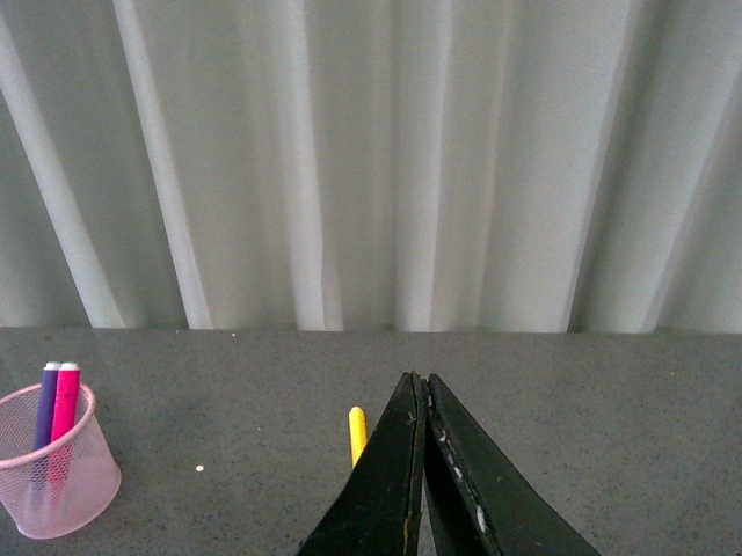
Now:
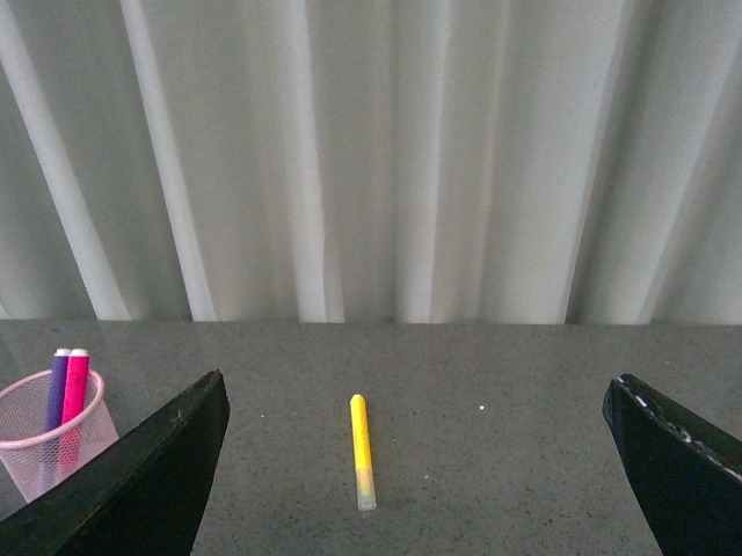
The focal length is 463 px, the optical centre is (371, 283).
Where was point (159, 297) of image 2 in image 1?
[155, 304]
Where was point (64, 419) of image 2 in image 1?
[53, 437]
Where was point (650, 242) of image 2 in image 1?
[655, 250]
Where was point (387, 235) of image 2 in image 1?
[387, 242]
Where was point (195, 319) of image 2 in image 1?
[191, 327]
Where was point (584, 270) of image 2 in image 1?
[587, 278]
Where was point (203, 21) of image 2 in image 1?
[199, 24]
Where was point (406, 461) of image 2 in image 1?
hidden
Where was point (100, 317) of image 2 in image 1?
[94, 325]
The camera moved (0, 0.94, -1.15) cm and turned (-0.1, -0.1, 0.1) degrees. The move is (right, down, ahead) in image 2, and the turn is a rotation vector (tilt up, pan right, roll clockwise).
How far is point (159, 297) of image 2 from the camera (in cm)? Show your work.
In image 1: (155, 304)
Lens distortion: small
Without the rotation = (155, 304) rotated by (0.1, 0.1, -0.1) degrees = (156, 304)
Disparity in y = 304 - 297 = 7 px, too small to triangulate
Estimated depth ≈ 68.8 cm
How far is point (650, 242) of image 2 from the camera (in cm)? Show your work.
In image 1: (655, 250)
Lens distortion: small
Without the rotation = (655, 250) rotated by (0.1, 0.1, -0.1) degrees = (656, 249)
Disparity in y = 249 - 242 = 7 px, too small to triangulate
Estimated depth ≈ 57.6 cm
